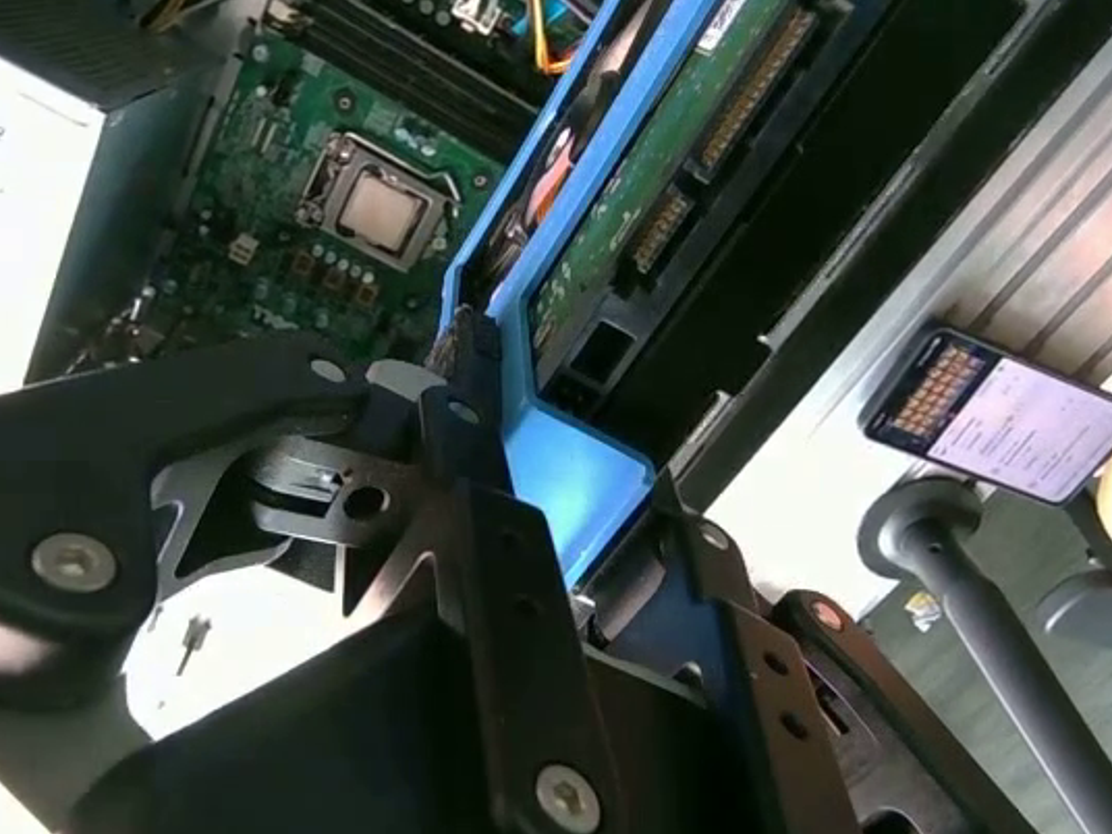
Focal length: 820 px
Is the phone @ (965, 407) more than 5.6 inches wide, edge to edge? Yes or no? No.
